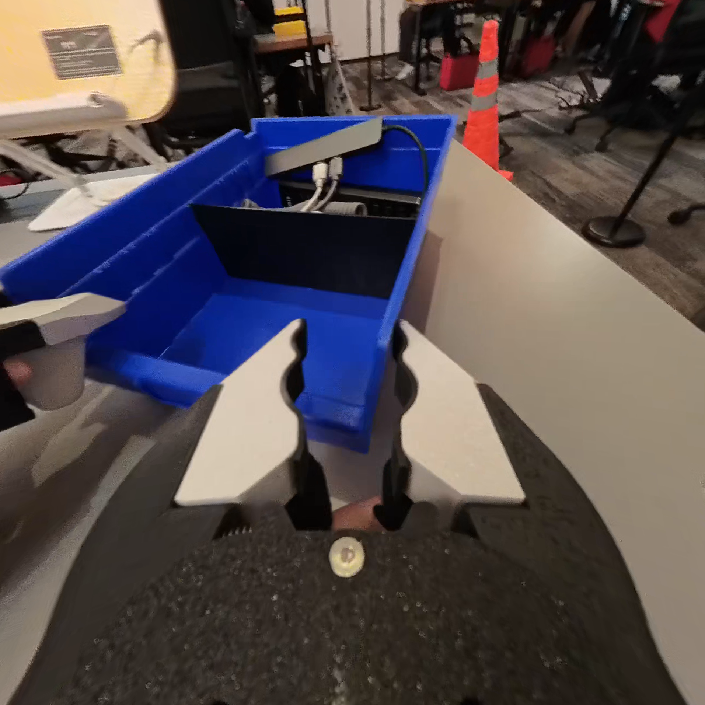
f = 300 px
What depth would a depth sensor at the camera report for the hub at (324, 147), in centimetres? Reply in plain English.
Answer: The distance between the camera and the hub at (324, 147) comes out to 29.7 centimeters.
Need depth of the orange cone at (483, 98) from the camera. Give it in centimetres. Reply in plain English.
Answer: The camera sees the orange cone at (483, 98) at a depth of 138.2 centimeters.
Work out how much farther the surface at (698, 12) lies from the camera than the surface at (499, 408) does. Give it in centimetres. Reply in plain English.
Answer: The distance from the camera to the surface at (698, 12) exceeds that to the surface at (499, 408) by 145.1 centimeters.
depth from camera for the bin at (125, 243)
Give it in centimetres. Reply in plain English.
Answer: From the viewpoint of this photo, the bin at (125, 243) is 21.2 centimeters away.
